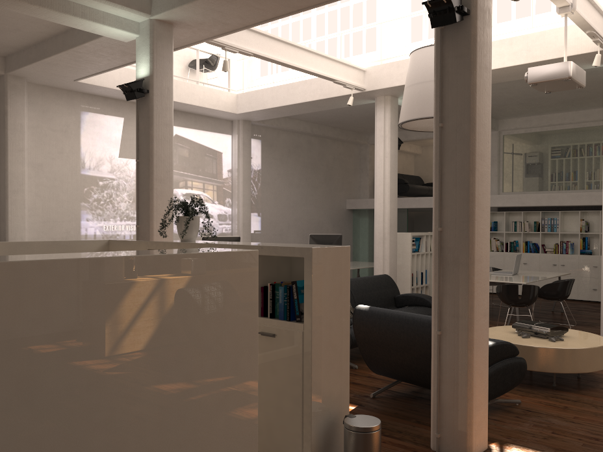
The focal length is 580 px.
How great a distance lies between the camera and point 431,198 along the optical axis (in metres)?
18.3

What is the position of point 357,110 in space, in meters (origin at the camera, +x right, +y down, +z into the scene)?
(1.59, -3.28, 16.35)

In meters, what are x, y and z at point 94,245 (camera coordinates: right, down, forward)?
(-2.36, 0.22, 6.55)

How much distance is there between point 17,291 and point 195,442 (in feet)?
5.23

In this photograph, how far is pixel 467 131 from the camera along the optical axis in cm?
512

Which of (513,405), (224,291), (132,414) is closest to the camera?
(132,414)

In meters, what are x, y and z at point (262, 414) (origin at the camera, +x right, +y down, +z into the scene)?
(-0.35, 1.67, 5.09)

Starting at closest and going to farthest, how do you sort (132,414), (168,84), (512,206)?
(132,414) → (168,84) → (512,206)

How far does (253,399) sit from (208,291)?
3.06 feet

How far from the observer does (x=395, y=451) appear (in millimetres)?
5327

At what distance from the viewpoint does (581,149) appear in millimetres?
16503

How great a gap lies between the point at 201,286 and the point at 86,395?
0.99m

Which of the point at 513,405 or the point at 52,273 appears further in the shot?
the point at 513,405

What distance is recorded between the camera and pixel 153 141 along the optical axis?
26.9 feet

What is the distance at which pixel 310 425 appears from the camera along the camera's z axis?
4743 mm

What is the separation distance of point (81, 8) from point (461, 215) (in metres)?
5.72

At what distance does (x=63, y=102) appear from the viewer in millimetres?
12487

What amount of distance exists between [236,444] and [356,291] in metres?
6.25

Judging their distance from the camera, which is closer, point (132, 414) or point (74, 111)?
point (132, 414)

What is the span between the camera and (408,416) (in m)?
6.29

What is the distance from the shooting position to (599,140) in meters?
16.2

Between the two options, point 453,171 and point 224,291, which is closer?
point 224,291

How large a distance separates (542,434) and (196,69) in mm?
11537
